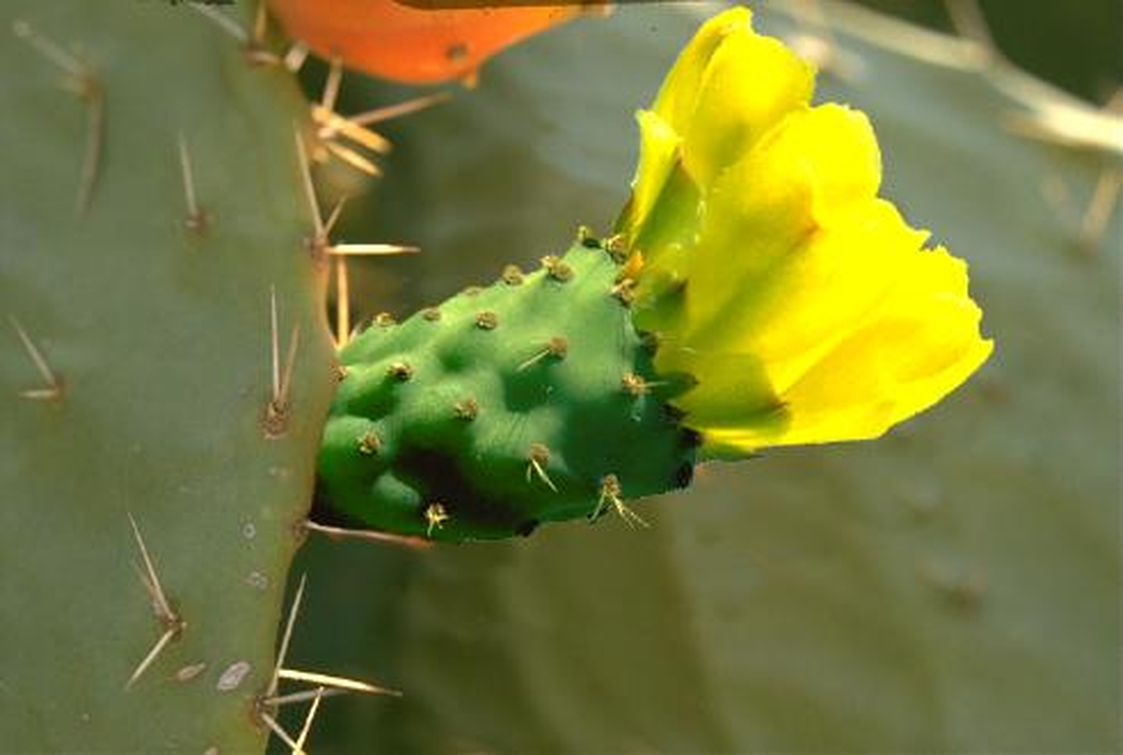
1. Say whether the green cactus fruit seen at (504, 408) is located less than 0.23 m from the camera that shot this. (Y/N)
N
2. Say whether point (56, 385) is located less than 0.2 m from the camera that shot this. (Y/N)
N
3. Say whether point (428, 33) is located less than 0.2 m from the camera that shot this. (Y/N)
N
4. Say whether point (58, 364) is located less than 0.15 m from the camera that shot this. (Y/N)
N
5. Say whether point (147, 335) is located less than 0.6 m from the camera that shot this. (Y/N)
Y
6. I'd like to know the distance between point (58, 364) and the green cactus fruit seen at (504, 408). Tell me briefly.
Between point (58, 364) and the green cactus fruit seen at (504, 408), the distance is 0.059 m.
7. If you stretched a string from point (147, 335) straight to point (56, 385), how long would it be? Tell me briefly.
As the crow flies, point (147, 335) to point (56, 385) is 0.014 m.
